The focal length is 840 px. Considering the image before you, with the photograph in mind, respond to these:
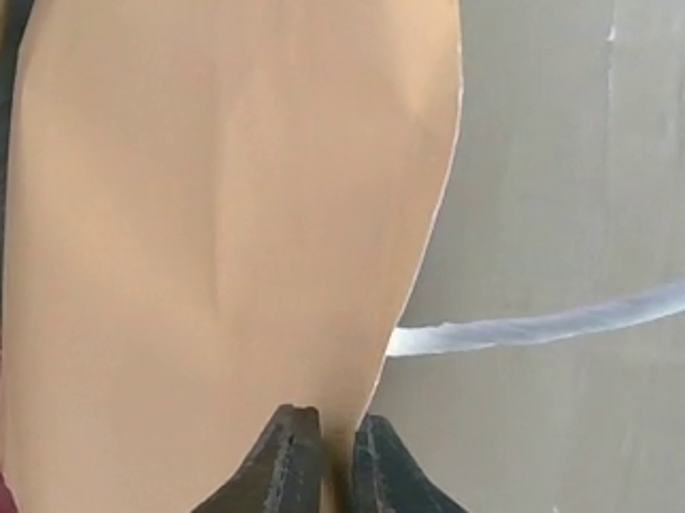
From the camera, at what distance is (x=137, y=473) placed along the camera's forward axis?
19.3 cm

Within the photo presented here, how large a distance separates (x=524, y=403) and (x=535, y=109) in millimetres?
88

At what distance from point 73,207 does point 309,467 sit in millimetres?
131

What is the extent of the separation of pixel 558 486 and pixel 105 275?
0.140 m

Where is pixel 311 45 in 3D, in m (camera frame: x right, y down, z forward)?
(-0.006, -0.041, 0.165)

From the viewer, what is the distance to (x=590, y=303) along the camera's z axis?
0.779 ft

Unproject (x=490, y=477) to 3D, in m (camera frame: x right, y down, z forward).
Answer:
(0.046, 0.069, 0.255)

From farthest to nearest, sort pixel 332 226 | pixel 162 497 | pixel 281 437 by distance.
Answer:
pixel 162 497, pixel 332 226, pixel 281 437

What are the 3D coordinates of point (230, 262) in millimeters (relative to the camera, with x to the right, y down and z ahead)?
(-23, 2, 175)

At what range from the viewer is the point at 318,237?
0.522ft

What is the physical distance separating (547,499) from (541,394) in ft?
0.100

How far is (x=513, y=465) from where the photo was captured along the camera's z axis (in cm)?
25.0

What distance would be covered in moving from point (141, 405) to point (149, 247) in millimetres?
37

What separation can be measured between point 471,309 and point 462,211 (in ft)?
0.107

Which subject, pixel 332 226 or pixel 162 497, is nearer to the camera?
pixel 332 226

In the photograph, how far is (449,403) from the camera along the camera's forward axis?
0.271 meters

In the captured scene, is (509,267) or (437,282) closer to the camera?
(509,267)

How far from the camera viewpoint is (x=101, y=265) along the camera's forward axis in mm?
207

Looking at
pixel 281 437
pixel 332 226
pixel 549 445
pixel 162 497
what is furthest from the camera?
pixel 549 445

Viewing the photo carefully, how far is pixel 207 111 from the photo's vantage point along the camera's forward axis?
0.606 ft

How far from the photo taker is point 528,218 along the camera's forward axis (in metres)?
0.257

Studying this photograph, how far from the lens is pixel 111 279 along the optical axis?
8.04 inches
